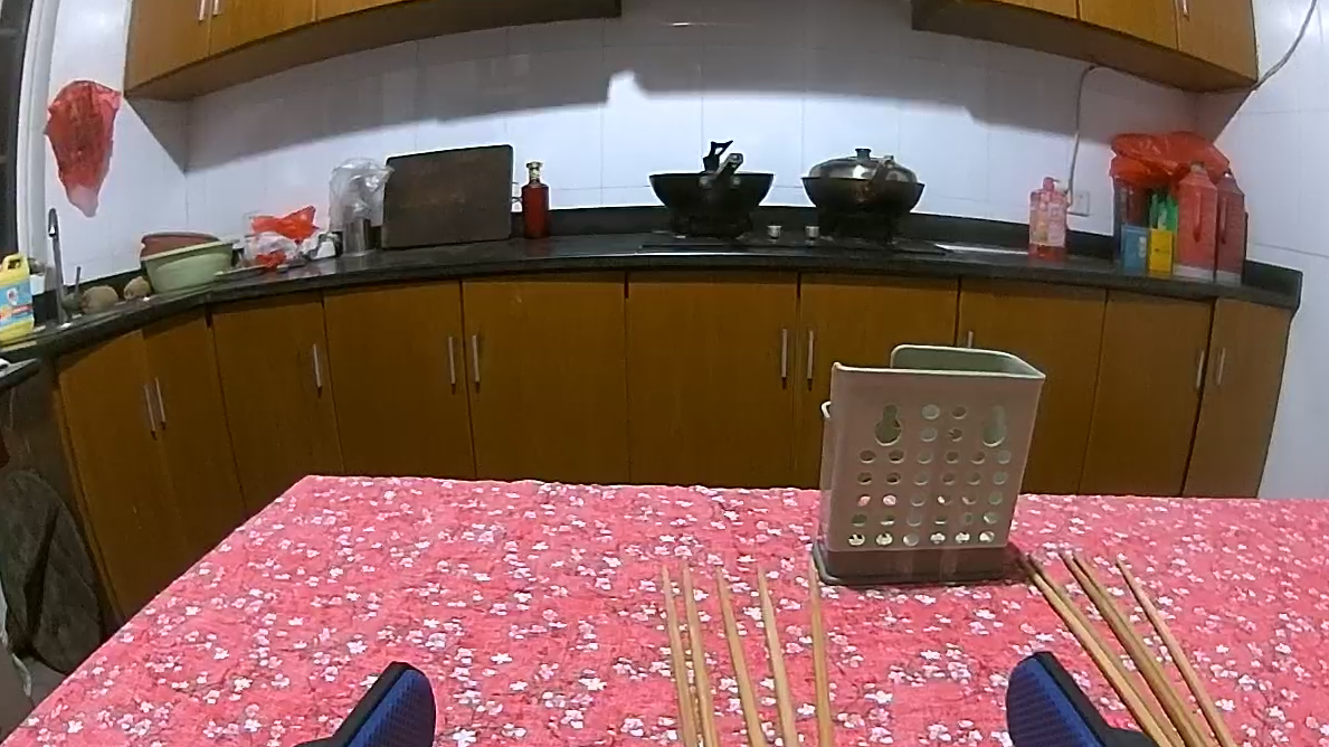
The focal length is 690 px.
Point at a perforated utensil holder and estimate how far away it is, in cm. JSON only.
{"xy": [924, 443], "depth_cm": 40.6}
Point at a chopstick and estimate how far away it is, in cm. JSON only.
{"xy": [769, 620], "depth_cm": 39.4}
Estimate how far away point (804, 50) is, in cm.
179.7
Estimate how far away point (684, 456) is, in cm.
161.8
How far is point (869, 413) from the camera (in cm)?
39.7
